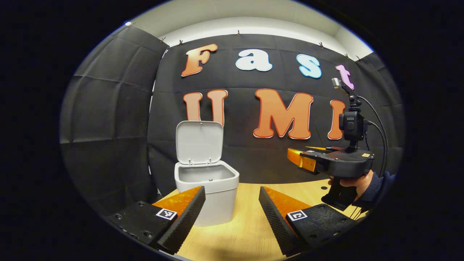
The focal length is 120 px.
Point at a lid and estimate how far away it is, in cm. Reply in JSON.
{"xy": [198, 133], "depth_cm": 47.9}
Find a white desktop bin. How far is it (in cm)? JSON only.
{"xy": [200, 170], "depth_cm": 50.6}
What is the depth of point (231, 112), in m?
0.70
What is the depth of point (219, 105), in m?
0.67
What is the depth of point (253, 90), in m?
0.64
